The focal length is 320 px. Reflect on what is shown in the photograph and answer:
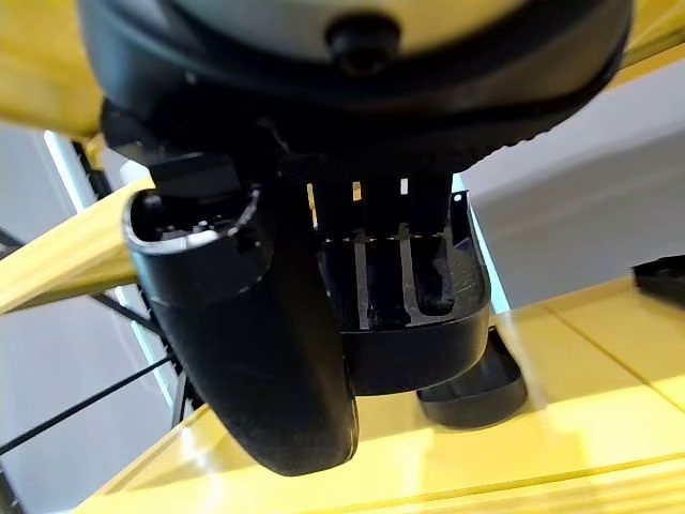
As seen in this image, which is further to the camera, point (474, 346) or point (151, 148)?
point (474, 346)

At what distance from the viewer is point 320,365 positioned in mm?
70

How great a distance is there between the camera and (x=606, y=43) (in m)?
0.045

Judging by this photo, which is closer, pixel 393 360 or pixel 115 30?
pixel 115 30

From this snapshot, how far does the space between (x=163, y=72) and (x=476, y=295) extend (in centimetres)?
8.9

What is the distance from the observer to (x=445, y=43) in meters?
0.044

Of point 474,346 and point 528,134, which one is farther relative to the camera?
point 474,346

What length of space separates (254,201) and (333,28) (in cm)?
2.7

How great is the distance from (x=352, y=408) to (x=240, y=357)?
0.125 feet

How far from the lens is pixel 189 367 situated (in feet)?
0.208

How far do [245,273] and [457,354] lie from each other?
0.224 ft

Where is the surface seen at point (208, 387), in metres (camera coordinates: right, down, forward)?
(-0.027, 0.024, 0.066)

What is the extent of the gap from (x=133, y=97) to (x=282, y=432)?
0.229 feet

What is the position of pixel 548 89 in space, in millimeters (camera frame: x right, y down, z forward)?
(32, -28, 50)

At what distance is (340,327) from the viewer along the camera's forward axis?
0.092m

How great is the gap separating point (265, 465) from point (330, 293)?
0.049 metres

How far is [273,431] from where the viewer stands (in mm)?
72

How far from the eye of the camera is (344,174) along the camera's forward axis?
60mm

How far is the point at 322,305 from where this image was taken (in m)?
0.069

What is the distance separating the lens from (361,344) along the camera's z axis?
87 mm

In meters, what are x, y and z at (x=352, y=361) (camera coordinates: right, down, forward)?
(0.003, 0.026, 0.089)
